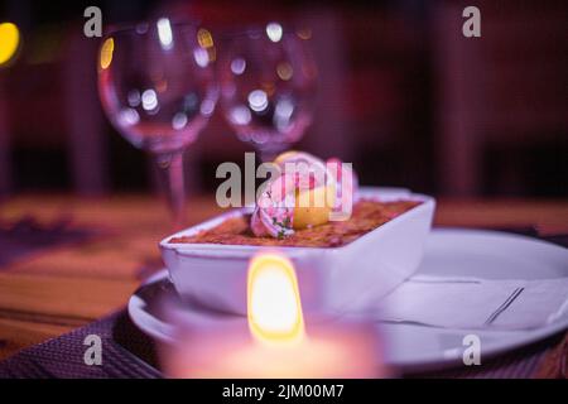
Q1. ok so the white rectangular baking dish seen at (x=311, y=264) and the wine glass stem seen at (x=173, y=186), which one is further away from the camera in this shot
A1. Farther: the wine glass stem

